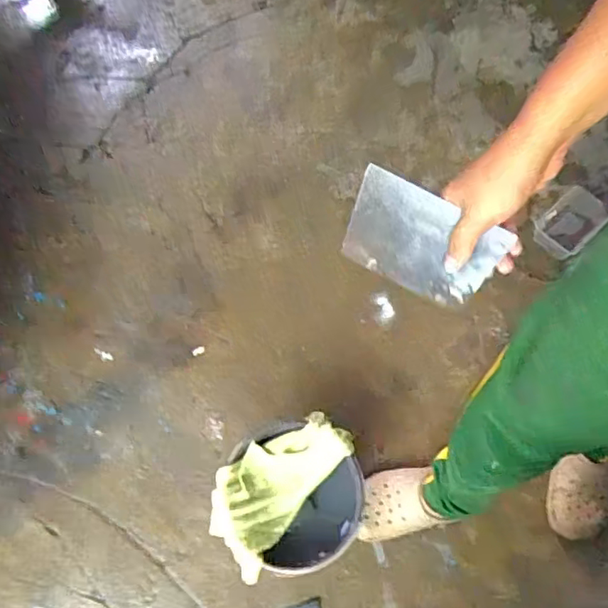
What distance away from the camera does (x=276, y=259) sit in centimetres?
138.7

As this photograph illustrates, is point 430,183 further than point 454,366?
Yes

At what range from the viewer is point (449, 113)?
1543 mm

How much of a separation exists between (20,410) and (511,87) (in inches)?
58.89

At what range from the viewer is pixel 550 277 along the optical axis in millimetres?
1389

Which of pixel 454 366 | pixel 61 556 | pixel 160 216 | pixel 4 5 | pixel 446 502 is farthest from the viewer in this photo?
pixel 4 5

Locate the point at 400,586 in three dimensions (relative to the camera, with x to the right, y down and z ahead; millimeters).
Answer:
(184, 540, 1085)

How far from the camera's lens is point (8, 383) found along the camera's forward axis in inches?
48.34

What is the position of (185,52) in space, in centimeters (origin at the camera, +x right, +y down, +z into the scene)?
(-35.2, -74.4, 167.7)

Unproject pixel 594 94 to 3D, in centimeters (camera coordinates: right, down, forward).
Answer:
(21.4, -15.5, 41.8)

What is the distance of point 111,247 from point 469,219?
44.00 inches

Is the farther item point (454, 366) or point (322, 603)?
point (454, 366)

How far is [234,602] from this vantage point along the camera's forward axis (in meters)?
1.06

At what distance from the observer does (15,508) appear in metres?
1.13

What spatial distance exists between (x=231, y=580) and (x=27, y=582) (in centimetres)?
39.3

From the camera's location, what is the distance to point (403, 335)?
1.28 m

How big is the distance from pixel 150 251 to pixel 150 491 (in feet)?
1.89

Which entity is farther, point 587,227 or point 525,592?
point 587,227

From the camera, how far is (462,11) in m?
1.75

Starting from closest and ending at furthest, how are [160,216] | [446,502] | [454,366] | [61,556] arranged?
[446,502]
[61,556]
[454,366]
[160,216]

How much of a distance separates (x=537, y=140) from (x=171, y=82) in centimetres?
144.5

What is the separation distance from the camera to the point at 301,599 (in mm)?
1063

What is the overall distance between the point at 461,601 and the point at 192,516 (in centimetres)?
54.1
